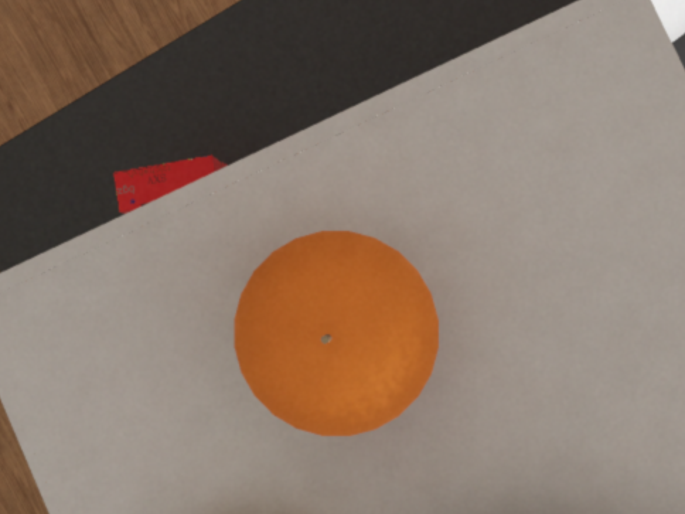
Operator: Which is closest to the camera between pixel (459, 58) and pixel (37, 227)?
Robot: pixel (459, 58)
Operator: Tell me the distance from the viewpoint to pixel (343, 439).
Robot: approximately 0.366m
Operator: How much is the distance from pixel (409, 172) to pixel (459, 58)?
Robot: approximately 0.047m
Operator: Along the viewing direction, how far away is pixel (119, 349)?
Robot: approximately 0.373m
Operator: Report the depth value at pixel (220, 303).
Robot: approximately 0.371m
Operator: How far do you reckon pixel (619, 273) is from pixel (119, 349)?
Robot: approximately 0.195m
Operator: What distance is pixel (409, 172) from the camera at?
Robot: approximately 0.367m
